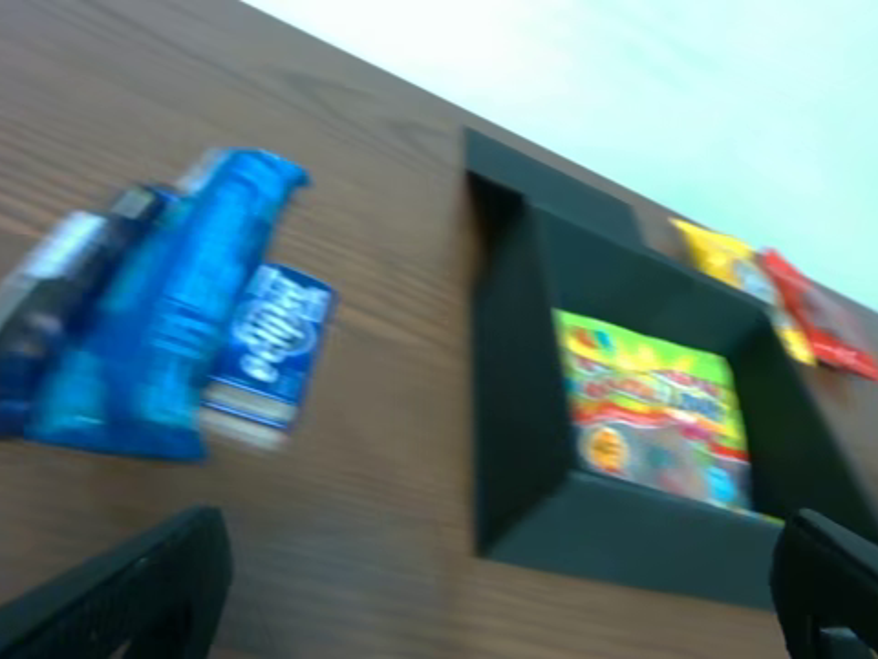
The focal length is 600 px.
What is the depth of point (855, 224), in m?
0.750
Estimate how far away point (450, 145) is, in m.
0.529
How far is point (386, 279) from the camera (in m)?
0.365
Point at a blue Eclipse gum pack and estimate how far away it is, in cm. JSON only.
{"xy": [262, 372], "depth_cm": 25.0}
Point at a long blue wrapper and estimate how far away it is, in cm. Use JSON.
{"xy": [119, 390], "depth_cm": 20.6}
